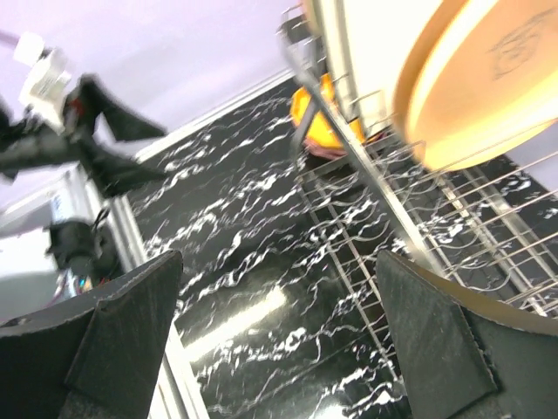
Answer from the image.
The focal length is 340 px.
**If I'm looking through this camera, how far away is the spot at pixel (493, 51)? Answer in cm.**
roughly 22.9 cm

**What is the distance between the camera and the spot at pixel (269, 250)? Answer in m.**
roughly 0.653 m

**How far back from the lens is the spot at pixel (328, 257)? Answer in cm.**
roughly 62.7 cm

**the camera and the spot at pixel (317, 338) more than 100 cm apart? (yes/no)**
no

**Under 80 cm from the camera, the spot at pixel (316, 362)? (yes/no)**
yes

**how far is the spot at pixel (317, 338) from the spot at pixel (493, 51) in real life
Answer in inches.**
roughly 18.5 in

